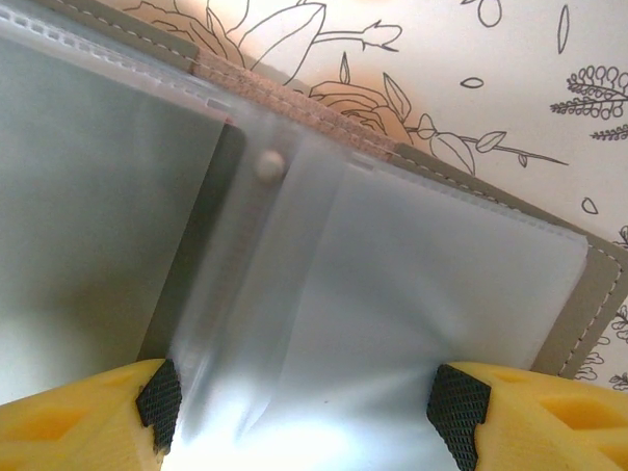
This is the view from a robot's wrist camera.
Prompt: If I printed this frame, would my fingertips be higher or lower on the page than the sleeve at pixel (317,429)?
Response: higher

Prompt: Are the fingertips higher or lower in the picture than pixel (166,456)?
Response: higher

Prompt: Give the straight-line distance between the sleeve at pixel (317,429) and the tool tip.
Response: 13mm

